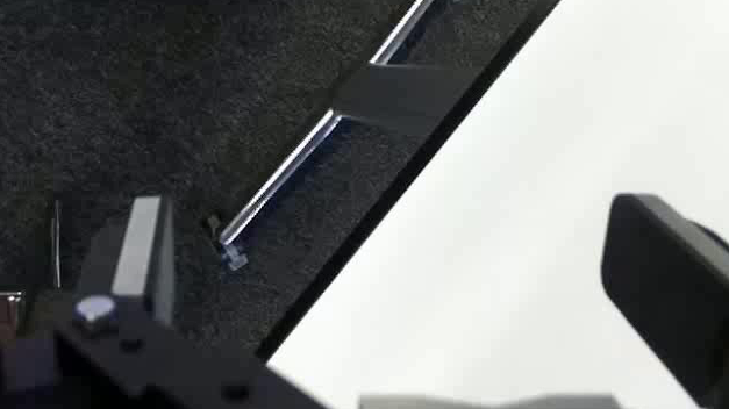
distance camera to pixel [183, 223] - 1338 mm
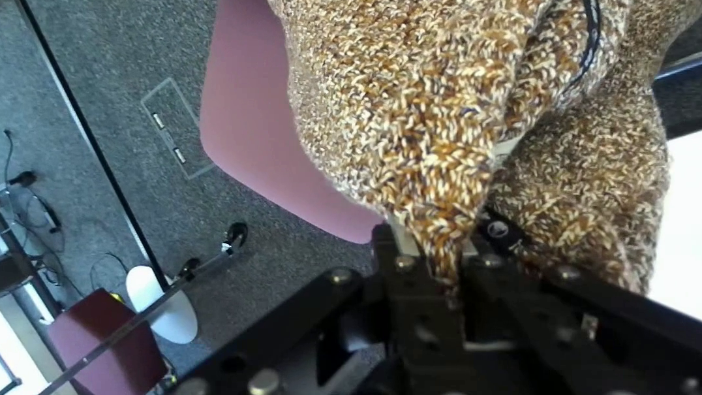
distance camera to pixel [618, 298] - 116 mm
